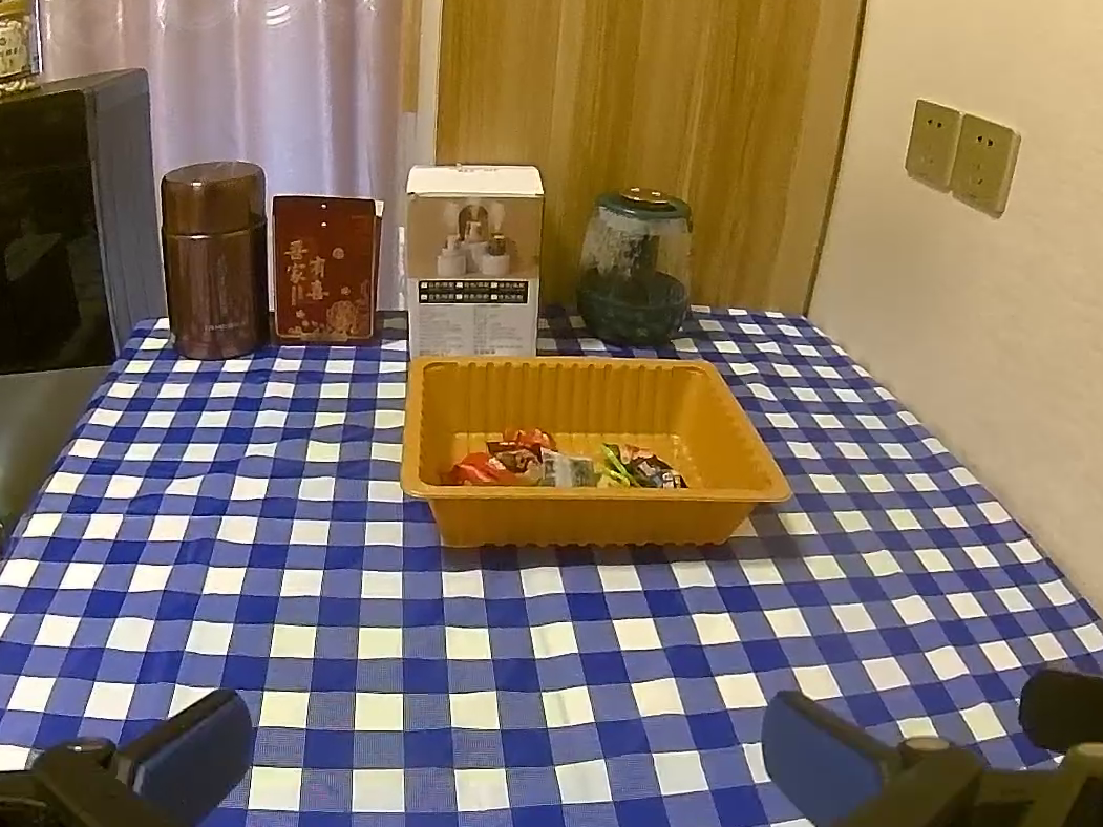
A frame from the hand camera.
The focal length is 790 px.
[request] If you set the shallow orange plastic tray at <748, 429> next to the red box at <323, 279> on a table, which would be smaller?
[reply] red box
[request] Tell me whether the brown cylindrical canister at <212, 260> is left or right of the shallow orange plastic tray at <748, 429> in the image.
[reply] left
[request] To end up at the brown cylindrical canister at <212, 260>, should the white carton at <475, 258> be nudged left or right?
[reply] left
